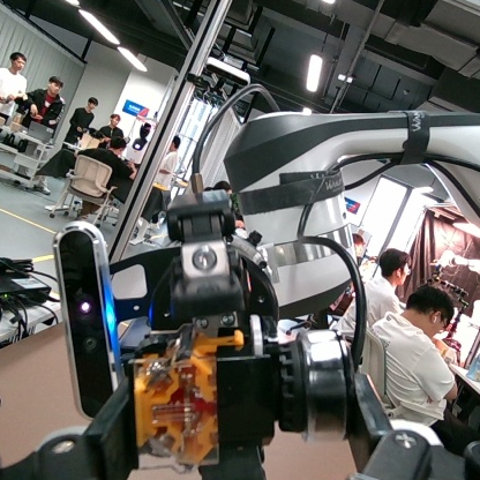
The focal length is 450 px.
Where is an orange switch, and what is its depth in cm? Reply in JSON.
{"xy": [175, 405], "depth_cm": 12.4}
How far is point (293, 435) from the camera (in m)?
1.035
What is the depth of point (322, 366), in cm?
13.0
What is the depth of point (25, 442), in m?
0.659
